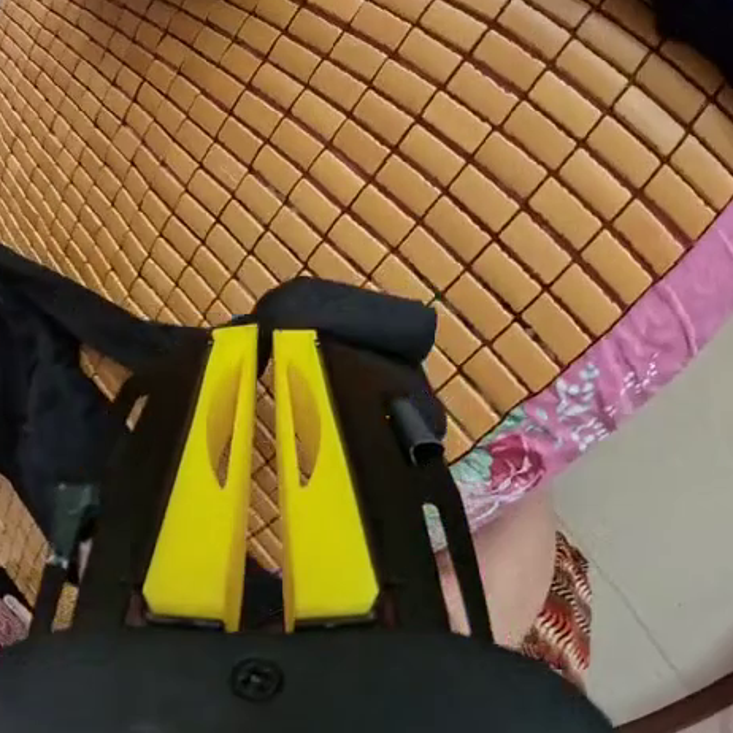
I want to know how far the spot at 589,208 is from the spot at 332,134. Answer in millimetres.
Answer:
The 3D distance between the spot at 589,208 and the spot at 332,134 comes to 146 millimetres.
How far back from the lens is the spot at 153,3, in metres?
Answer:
The range from the camera to the spot at 153,3 is 0.251 metres.
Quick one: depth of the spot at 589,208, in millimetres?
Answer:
The estimated depth of the spot at 589,208 from the camera is 200 millimetres.
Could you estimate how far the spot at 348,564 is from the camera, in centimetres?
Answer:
The depth of the spot at 348,564 is 6.6 centimetres.
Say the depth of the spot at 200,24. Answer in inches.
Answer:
The spot at 200,24 has a depth from the camera of 9.6 inches.
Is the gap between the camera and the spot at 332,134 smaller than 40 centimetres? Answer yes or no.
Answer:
yes
